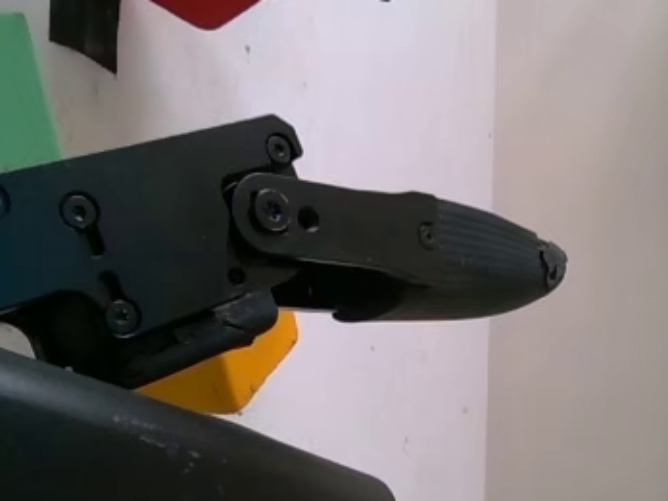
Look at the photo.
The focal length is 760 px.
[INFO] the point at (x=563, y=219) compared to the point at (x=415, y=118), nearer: The point at (x=415, y=118).
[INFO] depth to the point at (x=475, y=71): 69.2 centimeters.
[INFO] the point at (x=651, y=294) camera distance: 85.2 centimeters.
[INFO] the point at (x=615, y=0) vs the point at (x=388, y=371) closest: The point at (x=388, y=371).
